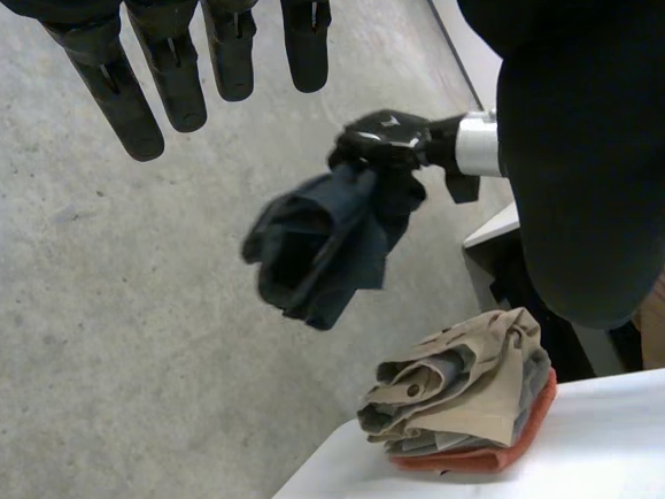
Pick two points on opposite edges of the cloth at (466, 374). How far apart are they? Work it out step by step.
Real size: about 18.8 cm
Endpoints: (377, 373), (521, 376)
Apparent size = sqrt((521 - 377)^2 + (376 - 373)^2) = 144 px
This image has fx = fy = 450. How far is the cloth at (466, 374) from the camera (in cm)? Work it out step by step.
Distance = focal length * real size / apparent size = 450 * 18.8 / 144 = 58.8 cm
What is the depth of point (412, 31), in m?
2.178
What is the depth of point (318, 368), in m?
0.973
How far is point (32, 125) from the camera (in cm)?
70.4
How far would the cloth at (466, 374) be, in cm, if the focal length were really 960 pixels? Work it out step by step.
Distance = focal length * real size / apparent size = 960 * 18.8 / 144 = 125.3 cm
